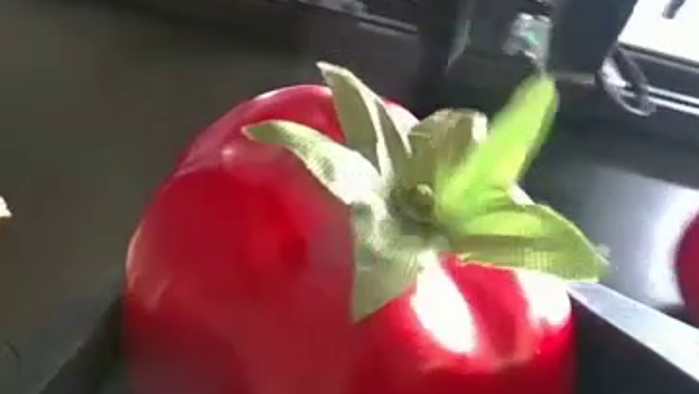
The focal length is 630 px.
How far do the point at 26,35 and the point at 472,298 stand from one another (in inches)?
11.75

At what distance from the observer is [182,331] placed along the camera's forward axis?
0.077m

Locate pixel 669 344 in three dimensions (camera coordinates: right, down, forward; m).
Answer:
(0.036, 0.017, 0.075)

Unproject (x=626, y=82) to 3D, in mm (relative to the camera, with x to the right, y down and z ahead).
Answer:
(145, -61, 345)

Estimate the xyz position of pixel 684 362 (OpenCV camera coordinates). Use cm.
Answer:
(3.6, 1.8, 7.1)

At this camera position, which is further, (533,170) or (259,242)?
(533,170)

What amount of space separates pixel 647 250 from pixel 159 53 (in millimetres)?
252

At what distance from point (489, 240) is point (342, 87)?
1.19 inches

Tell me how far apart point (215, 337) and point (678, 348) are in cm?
5.2

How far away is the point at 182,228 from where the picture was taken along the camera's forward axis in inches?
3.23

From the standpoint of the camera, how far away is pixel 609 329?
0.263 ft

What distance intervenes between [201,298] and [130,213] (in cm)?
16.8

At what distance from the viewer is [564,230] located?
0.260 ft

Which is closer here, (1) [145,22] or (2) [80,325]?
(2) [80,325]

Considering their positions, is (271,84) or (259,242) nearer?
(259,242)

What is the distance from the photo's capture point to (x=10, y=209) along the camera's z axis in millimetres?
219

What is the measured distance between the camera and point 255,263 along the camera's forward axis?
0.250ft

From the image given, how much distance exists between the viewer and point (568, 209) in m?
0.302

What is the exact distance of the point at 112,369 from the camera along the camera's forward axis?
6.6 cm

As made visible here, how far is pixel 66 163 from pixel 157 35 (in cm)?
11.3

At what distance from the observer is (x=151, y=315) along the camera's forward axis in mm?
81
